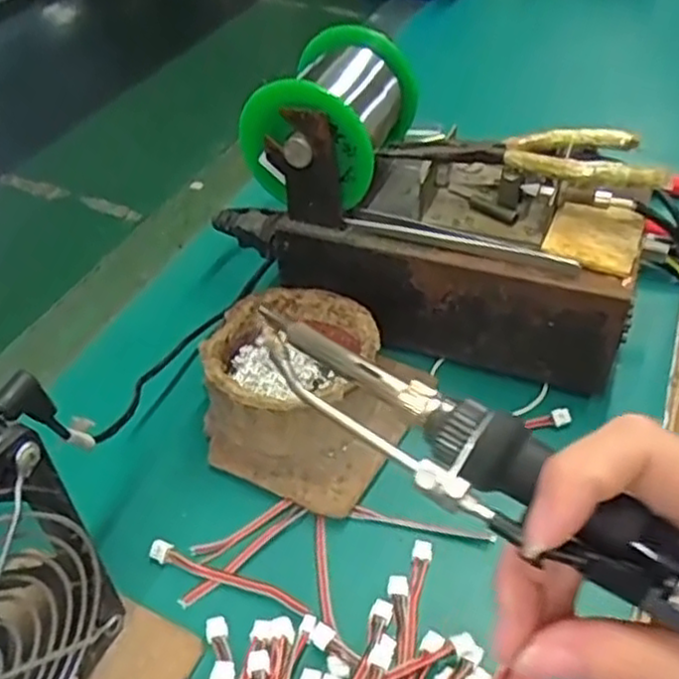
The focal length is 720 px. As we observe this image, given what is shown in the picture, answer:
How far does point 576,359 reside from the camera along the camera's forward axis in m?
0.357

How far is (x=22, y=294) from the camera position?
494 mm

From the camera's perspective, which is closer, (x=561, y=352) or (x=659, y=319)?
(x=561, y=352)

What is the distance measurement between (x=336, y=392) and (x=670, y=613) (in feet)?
0.575

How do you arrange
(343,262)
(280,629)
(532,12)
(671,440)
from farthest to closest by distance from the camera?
(532,12)
(343,262)
(280,629)
(671,440)

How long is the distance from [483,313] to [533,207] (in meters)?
0.062

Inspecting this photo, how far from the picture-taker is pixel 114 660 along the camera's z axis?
0.281 metres

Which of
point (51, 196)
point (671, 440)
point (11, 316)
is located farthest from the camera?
point (51, 196)

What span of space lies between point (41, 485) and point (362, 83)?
0.789ft

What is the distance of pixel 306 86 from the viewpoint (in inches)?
12.86

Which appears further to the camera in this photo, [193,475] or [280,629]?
[193,475]

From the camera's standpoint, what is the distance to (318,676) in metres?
0.271

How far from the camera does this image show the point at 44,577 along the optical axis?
238mm

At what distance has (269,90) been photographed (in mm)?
332

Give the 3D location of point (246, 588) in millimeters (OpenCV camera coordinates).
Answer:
(-38, 103, 300)

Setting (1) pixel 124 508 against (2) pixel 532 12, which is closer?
(1) pixel 124 508

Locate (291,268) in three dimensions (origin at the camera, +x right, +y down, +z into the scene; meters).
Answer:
(-0.026, -0.038, 0.392)

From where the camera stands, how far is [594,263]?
0.336 metres

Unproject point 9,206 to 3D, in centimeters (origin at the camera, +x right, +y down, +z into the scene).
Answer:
(-24.2, -9.7, 53.1)

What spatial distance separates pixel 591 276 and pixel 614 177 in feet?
0.160

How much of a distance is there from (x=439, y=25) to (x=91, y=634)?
0.789 metres

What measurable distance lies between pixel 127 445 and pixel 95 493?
0.097 feet

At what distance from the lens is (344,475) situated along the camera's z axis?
0.334 meters
